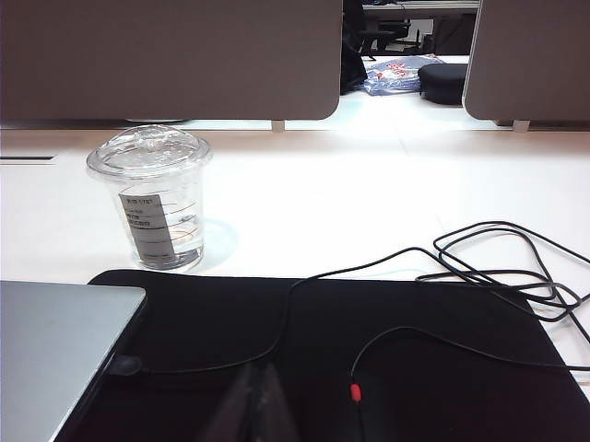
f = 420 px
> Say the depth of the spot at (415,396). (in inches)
Approx. 10.0 inches
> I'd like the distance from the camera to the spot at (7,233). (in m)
Approx. 0.440 metres
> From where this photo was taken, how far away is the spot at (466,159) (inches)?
Approx. 23.4 inches
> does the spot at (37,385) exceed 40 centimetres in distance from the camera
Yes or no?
No
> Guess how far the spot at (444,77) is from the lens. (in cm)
Approx. 82.2 centimetres
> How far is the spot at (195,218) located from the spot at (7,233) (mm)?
Approx. 229 millimetres
